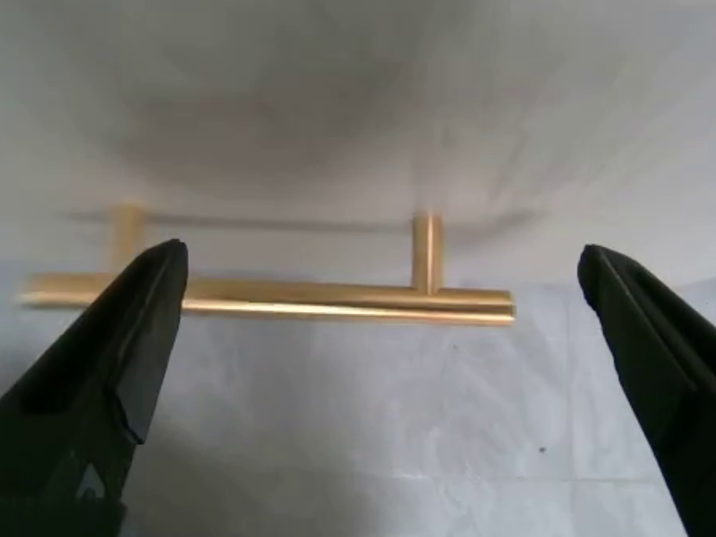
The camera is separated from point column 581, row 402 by 55.3 centimetres.
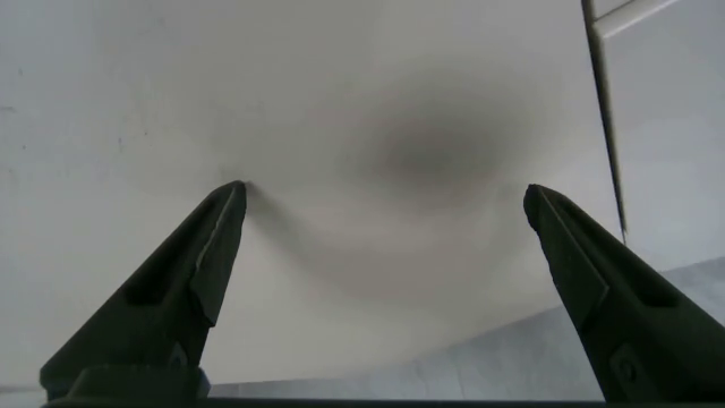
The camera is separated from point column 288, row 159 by 13.9 centimetres.
